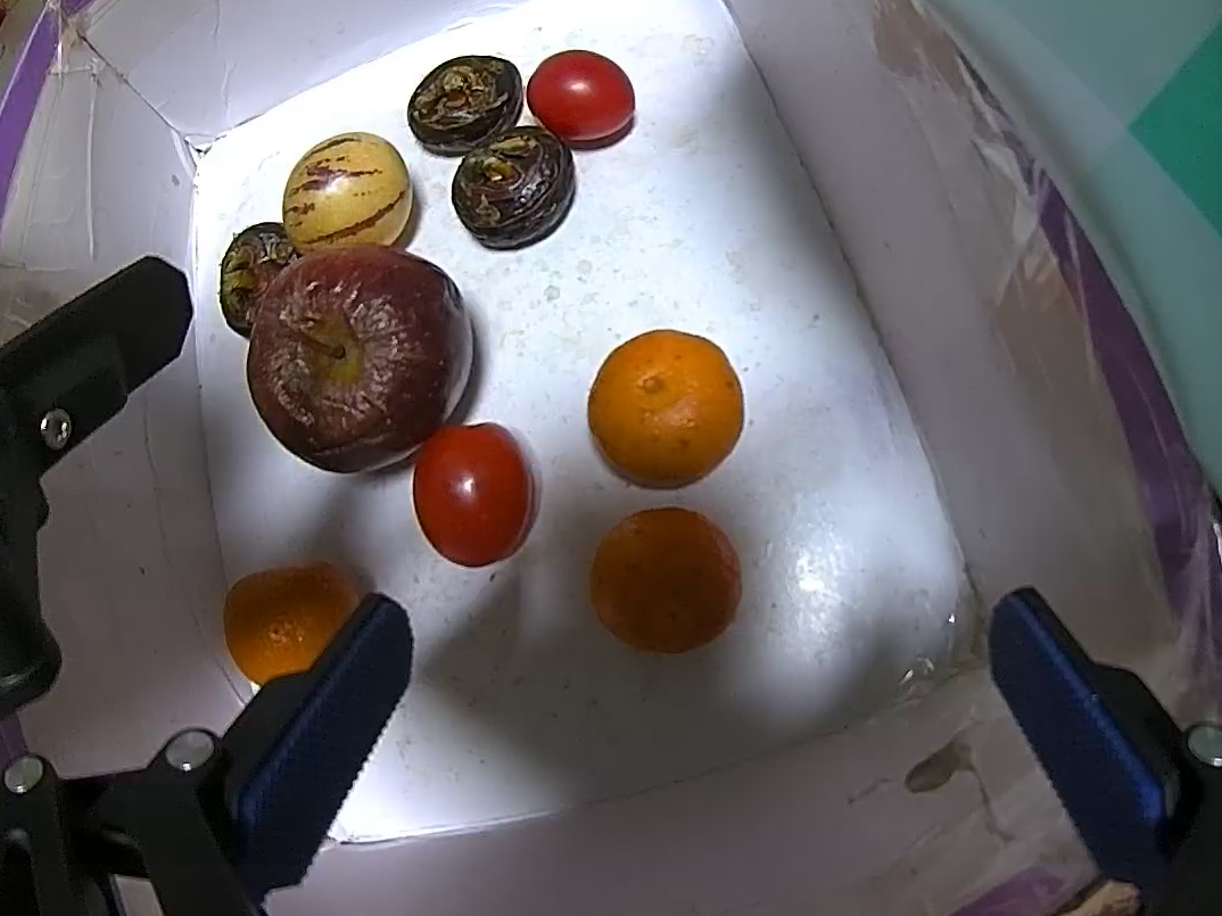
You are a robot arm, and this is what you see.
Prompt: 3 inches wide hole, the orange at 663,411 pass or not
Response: Yep.

